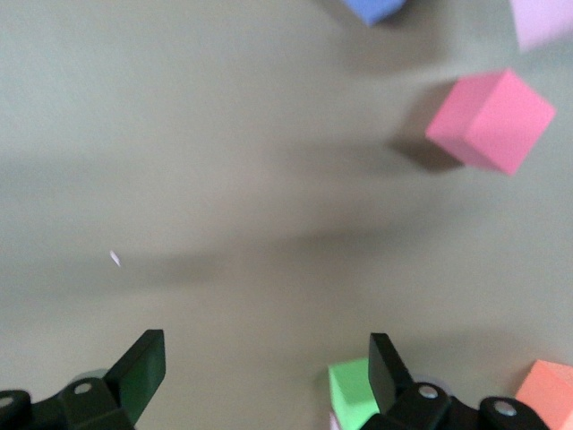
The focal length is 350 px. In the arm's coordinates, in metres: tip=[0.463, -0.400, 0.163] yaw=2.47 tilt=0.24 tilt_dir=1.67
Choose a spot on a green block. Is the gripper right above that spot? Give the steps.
Green block: at (353, 400)
Going straight down, the gripper lands at: (247, 239)
Gap right in the image: about 0.091 m
Gap up in the image: about -0.154 m
Image right, in the arm's axes = (cos(yaw), sin(yaw)) = (cos(2.47), sin(2.47)) = (-0.783, 0.622)
Image up, in the arm's axes = (-sin(yaw), cos(yaw)) = (-0.622, -0.783)
Move = gap right * image right + gap up * image up = 0.091 * (-0.783, 0.622) + (-0.154) * (-0.622, -0.783) = (0.025, 0.177) m
Target = tip + move = (0.463, -0.400) + (0.025, 0.177) = (0.488, -0.223) m
Distance to move = sqrt(0.025^2 + 0.177^2) = 0.179 m
Lined up (within 0.02 m)? 0.179 >= 0.02, so no
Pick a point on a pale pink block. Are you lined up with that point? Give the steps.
Pale pink block: at (543, 21)
Going straight down, the gripper lands at: (247, 239)
Gap right in the image: about 0.282 m
Gap up in the image: about 0.191 m
Image right, in the arm's axes = (cos(yaw), sin(yaw)) = (cos(2.47), sin(2.47)) = (-0.783, 0.622)
Image up, in the arm's axes = (-sin(yaw), cos(yaw)) = (-0.622, -0.783)
Move = gap right * image right + gap up * image up = 0.282 * (-0.783, 0.622) + 0.191 * (-0.622, -0.783) = (-0.340, 0.026) m
Target = tip + move = (0.463, -0.400) + (-0.340, 0.026) = (0.123, -0.374) m
Distance to move = sqrt((-0.340)^2 + 0.026^2) = 0.341 m
Lined up (within 0.02 m)? 0.341 >= 0.02, so no
